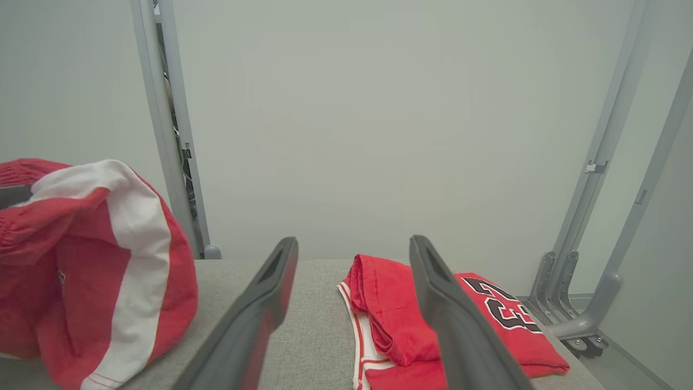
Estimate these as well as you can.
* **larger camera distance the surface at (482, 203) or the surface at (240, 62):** the surface at (482, 203)
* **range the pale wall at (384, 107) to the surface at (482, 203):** 361 mm
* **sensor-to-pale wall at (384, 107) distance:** 654 mm
